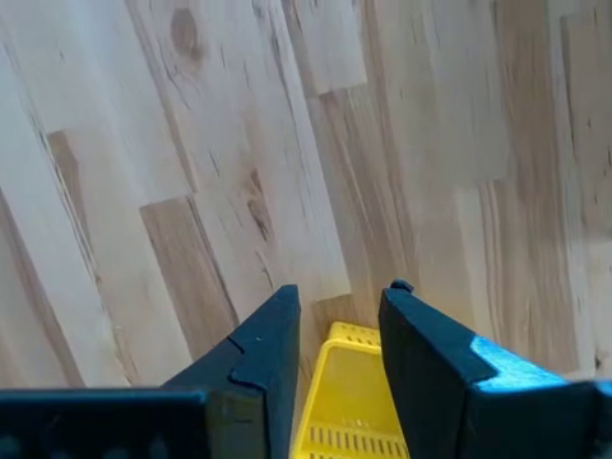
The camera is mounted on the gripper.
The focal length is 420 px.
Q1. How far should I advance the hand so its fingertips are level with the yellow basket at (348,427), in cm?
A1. The yellow basket at (348,427) is 16.4 cm ahead.

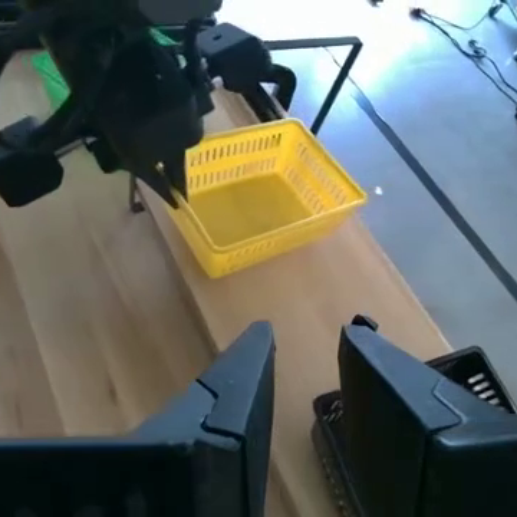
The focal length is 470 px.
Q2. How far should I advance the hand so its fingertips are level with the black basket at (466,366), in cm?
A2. The black basket at (466,366) is 21.2 cm ahead.

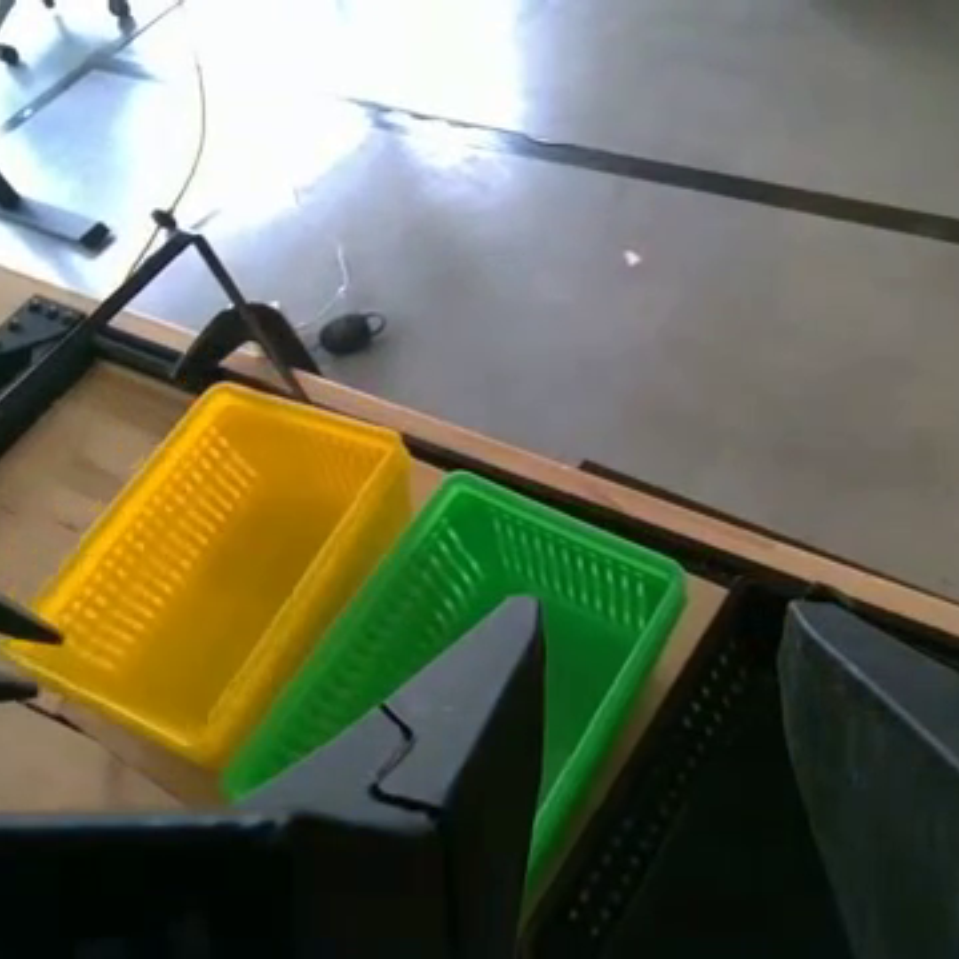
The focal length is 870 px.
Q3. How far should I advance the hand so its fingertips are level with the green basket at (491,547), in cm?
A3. The green basket at (491,547) is 26.2 cm ahead.

